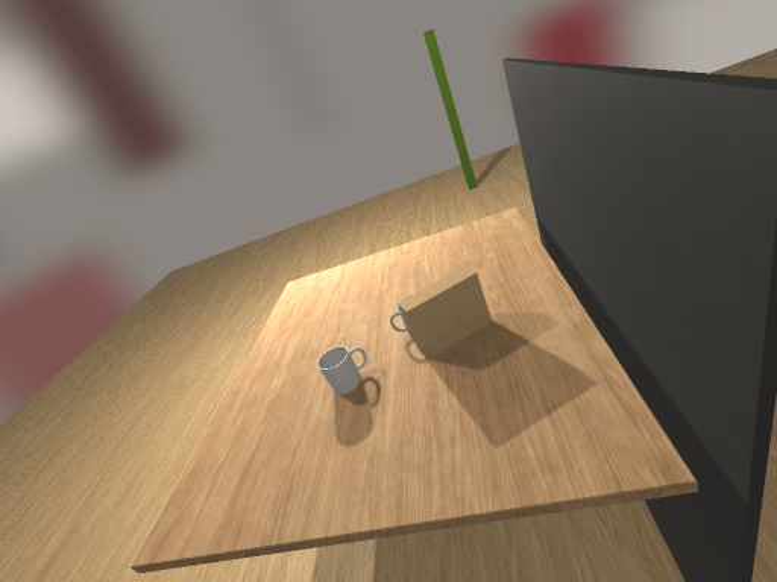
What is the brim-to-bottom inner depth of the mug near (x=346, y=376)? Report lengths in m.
0.094
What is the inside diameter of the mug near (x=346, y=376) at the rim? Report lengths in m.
0.086
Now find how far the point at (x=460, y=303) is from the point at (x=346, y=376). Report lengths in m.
0.358
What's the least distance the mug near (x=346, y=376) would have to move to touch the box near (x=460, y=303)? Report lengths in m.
0.139
